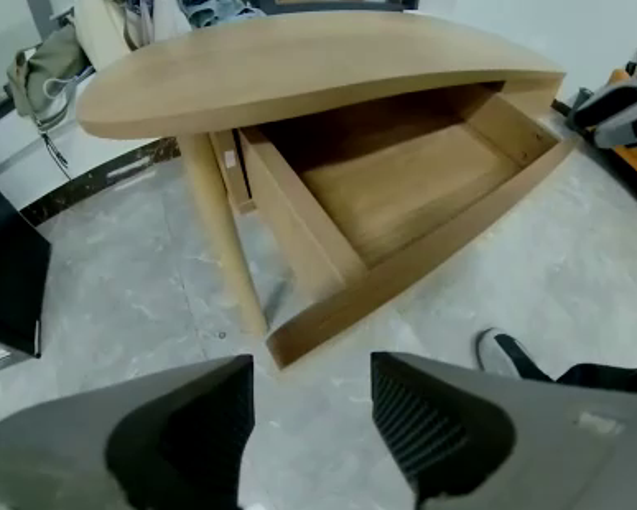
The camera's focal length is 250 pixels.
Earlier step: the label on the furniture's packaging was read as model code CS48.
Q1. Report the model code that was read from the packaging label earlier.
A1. The model code read earlier was CS48.

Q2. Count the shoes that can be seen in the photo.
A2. There is one shoe in view.

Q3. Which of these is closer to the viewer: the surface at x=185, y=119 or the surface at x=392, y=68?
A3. the surface at x=185, y=119

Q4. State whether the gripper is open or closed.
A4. It is open.

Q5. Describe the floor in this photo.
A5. Glossy grey marble-look flooring

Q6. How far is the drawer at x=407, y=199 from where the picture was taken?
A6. 22.9 centimetres

